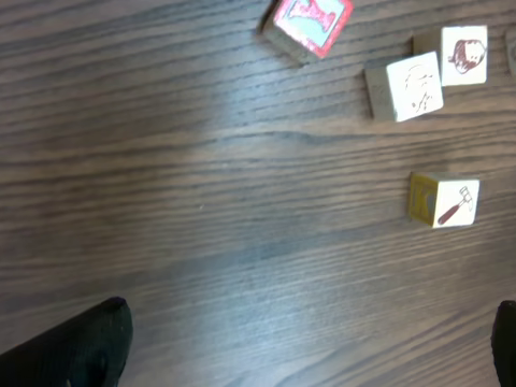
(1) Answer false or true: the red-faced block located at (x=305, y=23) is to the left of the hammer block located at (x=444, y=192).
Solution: true
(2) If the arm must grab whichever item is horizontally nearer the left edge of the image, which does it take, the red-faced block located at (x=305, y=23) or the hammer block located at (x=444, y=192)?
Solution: the red-faced block
